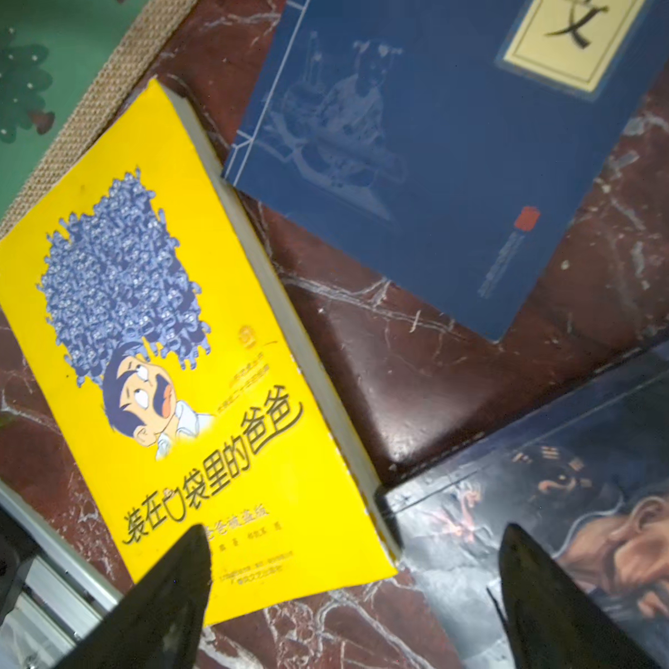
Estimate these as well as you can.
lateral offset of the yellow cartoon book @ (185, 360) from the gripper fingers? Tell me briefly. Looks like 7.7 centimetres left.
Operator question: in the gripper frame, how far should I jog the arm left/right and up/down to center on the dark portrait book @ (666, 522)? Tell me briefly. Shift 10.9 centimetres right and 2.6 centimetres down.
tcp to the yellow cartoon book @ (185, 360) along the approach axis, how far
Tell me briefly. 8.5 centimetres.
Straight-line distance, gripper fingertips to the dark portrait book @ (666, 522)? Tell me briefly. 11.5 centimetres away.
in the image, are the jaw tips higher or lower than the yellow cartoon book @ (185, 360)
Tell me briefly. The jaw tips are lower in the image.
